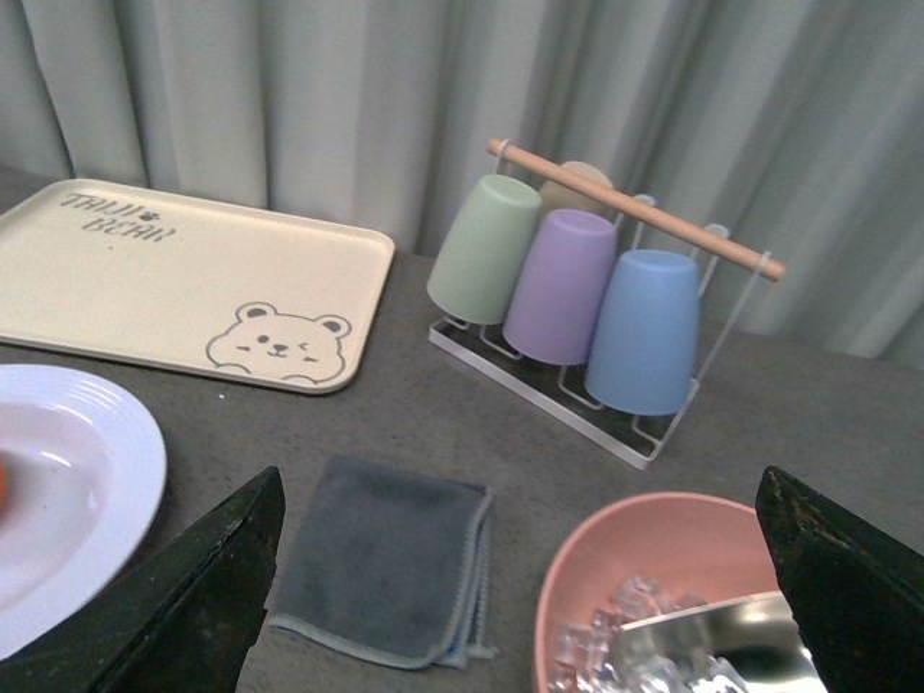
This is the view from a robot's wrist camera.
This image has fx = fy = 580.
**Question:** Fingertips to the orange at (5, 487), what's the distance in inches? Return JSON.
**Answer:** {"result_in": 16.1}

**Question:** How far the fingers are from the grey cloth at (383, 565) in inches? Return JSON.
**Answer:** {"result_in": 11.3}

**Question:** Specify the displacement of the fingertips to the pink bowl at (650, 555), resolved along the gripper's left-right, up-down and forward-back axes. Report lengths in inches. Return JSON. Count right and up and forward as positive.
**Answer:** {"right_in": 4.1, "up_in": -8.1, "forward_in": 6.3}

